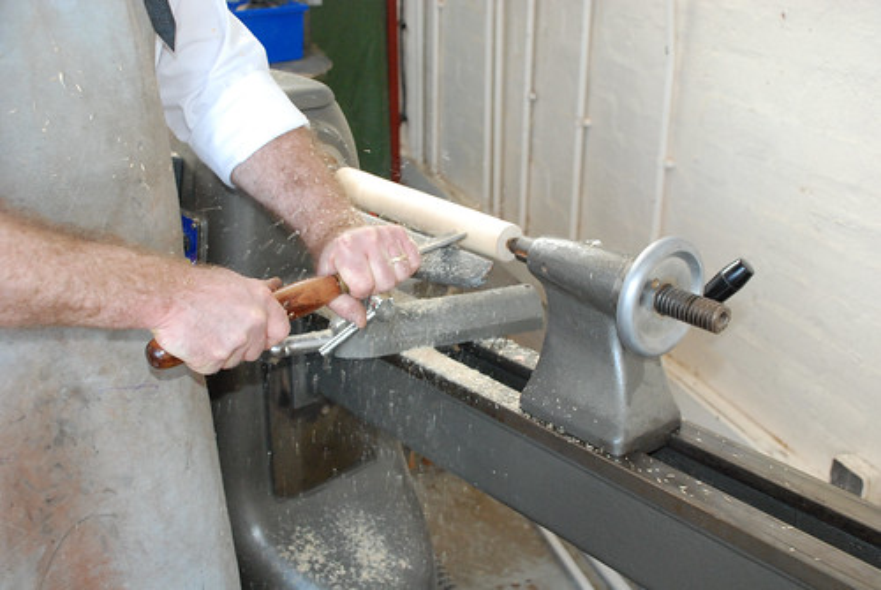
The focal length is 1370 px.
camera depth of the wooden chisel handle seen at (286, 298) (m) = 1.33
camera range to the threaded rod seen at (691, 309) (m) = 1.26
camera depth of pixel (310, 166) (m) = 1.62
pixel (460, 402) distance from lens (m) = 1.47
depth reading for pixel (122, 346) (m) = 1.40
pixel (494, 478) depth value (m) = 1.46
